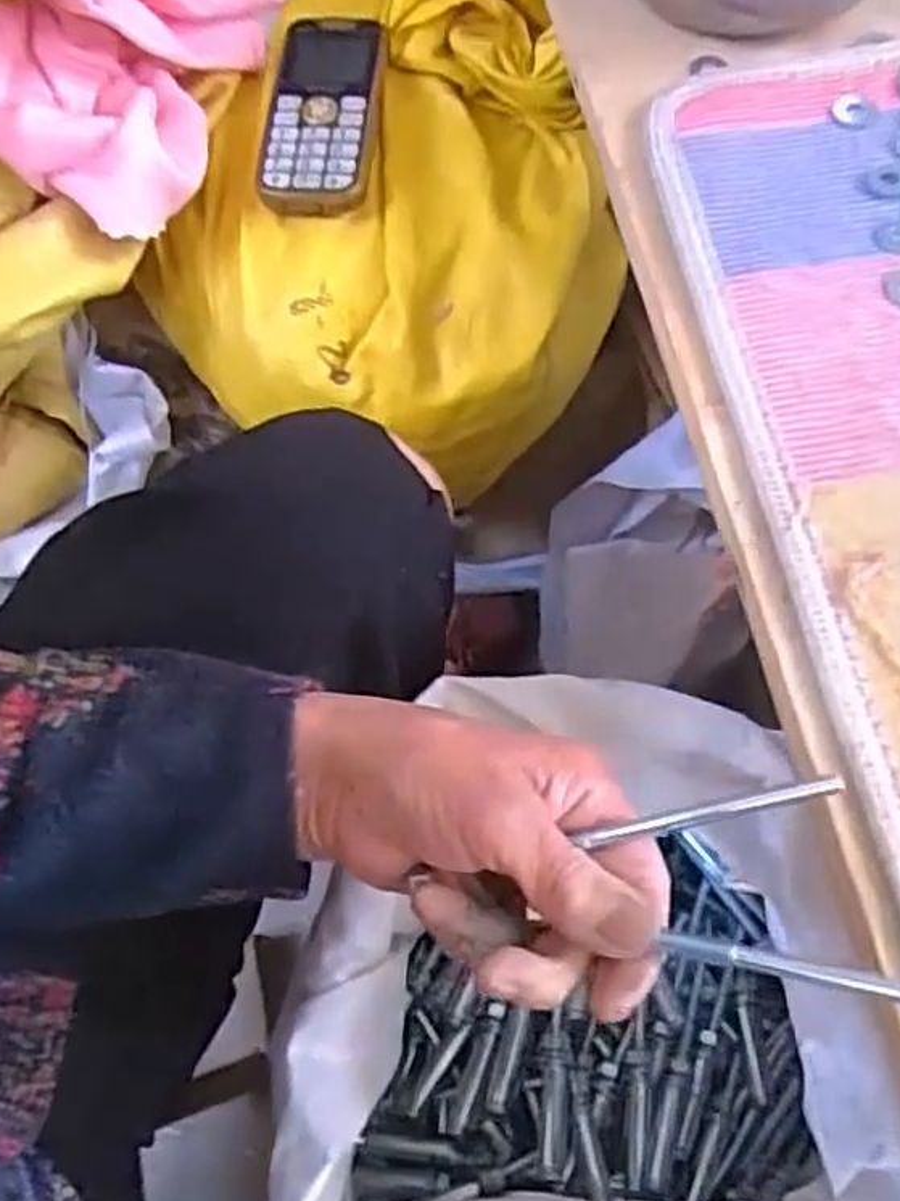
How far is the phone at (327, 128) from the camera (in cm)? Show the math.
Opposite edges: (332, 17), (306, 215)
Real size parallel to the image plane ≈ 10.7 cm
Apparent size = √((332 - 306)² + (215 - 17)²) = 200 px
Focal length ≈ 1020 px
Distance = focal length × real size / apparent size = 1020 × 10.7 / 200 = 54.6 cm
